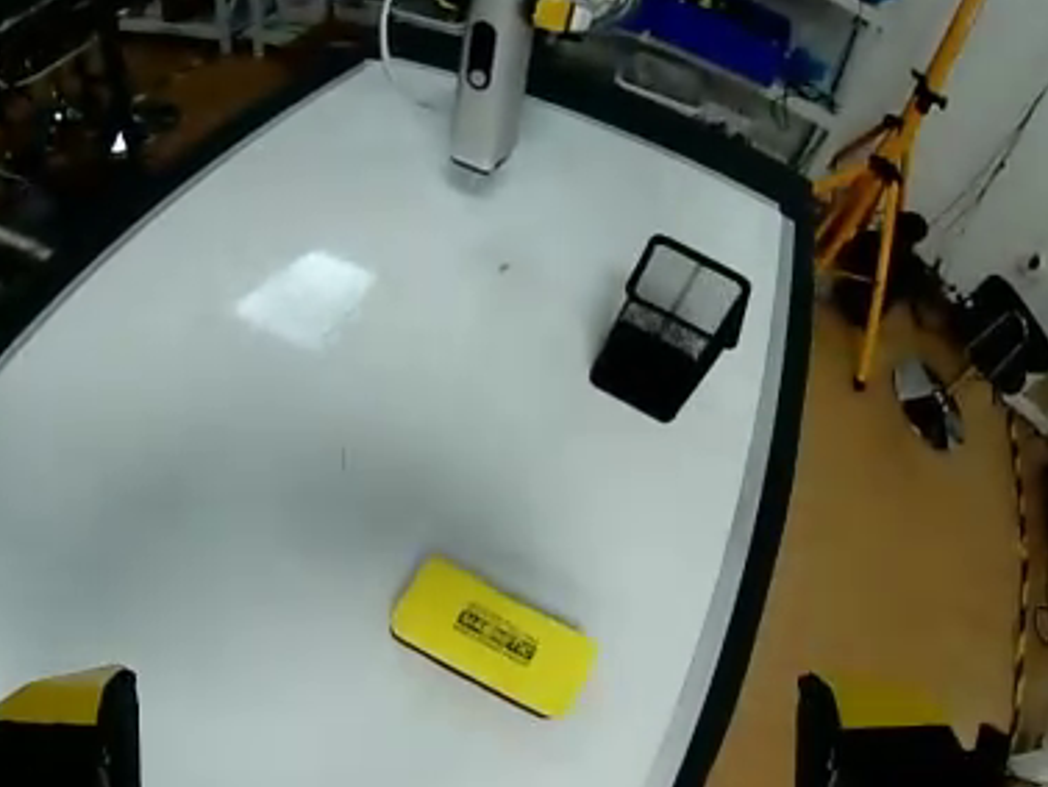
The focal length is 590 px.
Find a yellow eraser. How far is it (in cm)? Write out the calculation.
Pixel: (529, 657)
Endpoints: (471, 678), (514, 599)
Apparent span = sqrt((514 - 471)**2 + (678 - 599)**2) = 90 px
Real span ~ 4.9 cm
Depth = focal length * real span / apparent span = 590 * 4.9 / 90 = 32.1 cm
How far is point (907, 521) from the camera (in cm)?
133.8
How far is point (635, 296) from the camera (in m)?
0.35
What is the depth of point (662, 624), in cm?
33.8
